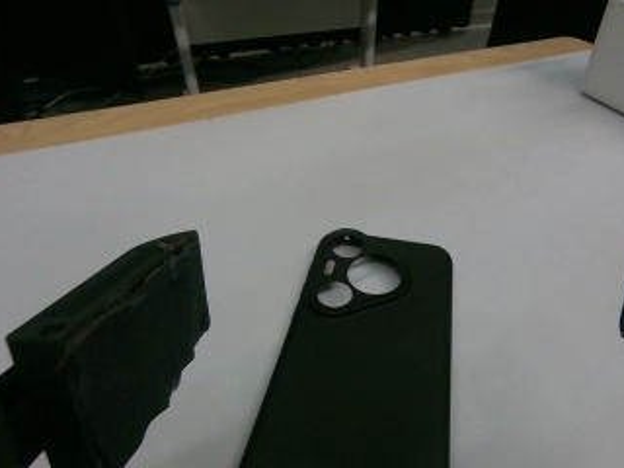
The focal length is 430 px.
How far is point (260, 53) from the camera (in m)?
2.140
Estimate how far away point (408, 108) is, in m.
0.402
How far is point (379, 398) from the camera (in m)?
0.176
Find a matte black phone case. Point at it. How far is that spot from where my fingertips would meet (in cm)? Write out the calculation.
Where the fingertips would meet: pixel (410, 262), depth ~ 11.4 cm
Matte black phone case: pixel (371, 359), depth ~ 19.0 cm
Ahead = object depth - fingertip depth = 19.0 - 11.4 = 7.6 cm
Right of the fingertips ~ -1.1 cm
Down from the fingertips ~ 4.8 cm
Distance = sqrt(ahead**2 + right**2 + down**2) = sqrt(7.6**2 + (-1.1)**2 + 4.8**2) = 9.1 cm
